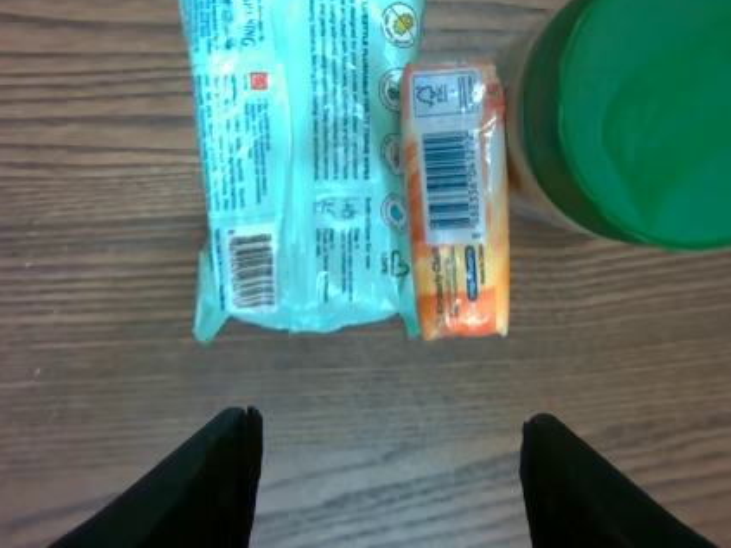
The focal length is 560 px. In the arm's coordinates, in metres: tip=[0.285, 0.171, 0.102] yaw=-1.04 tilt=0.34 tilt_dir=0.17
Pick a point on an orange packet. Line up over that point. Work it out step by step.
Orange packet: pixel (455, 144)
Where the gripper would land: (360, 309)
Gap right in the picture ≈ 0.021 m
Gap up in the picture ≈ 0.052 m
Picture right, in the arm's axes = (cos(yaw), sin(yaw)) = (cos(-1.04), sin(-1.04)) = (0.506, -0.862)
Picture up, in the arm's axes = (-sin(yaw), cos(yaw)) = (0.862, 0.506)
Move = gap right × picture right + gap up × picture up = 0.021 × (0.506, -0.862) + 0.052 × (0.862, 0.506) = (0.055, 0.008) m
New position = tip + move = (0.285, 0.171) + (0.055, 0.008) = (0.340, 0.179) m
Distance to move = √(0.055² + 0.008²) = 0.056 m
Lined up before moving (within 0.02 m)? 0.056 ≥ 0.02, so no
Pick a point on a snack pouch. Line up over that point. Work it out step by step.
Snack pouch: pixel (301, 6)
Where the gripper would land: (360, 309)
Gap right in the picture ≈ -0.019 m
Gap up in the picture ≈ 0.092 m
Picture right, in the arm's axes = (cos(yaw), sin(yaw)) = (cos(-1.04), sin(-1.04)) = (0.506, -0.862)
Picture up, in the arm's axes = (-sin(yaw), cos(yaw)) = (0.862, 0.506)
Move = gap right × picture right + gap up × picture up = -0.019 × (0.506, -0.862) + 0.092 × (0.862, 0.506) = (0.070, 0.063) m
New position = tip + move = (0.285, 0.171) + (0.070, 0.063) = (0.355, 0.234) m
Distance to move = √(0.070² + 0.063²) = 0.094 m
Lined up before moving (within 0.02 m)? 0.094 ≥ 0.02, so no
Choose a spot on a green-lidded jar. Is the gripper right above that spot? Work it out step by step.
Green-lidded jar: pixel (678, 90)
Where the gripper would land: (360, 309)
Gap right in the picture ≈ 0.063 m
Gap up in the picture ≈ 0.063 m
Picture right, in the arm's axes = (cos(yaw), sin(yaw)) = (cos(-1.04), sin(-1.04)) = (0.506, -0.862)
Picture up, in the arm's axes = (-sin(yaw), cos(yaw)) = (0.862, 0.506)
Move = gap right × picture right + gap up × picture up = 0.063 × (0.506, -0.862) + 0.063 × (0.862, 0.506) = (0.086, -0.022) m
New position = tip + move = (0.285, 0.171) + (0.086, -0.022) = (0.371, 0.149) m
Distance to move = √(0.086² + (-0.022)²) = 0.089 m
Lined up (within 0.02 m)? 0.089 ≥ 0.02, so no
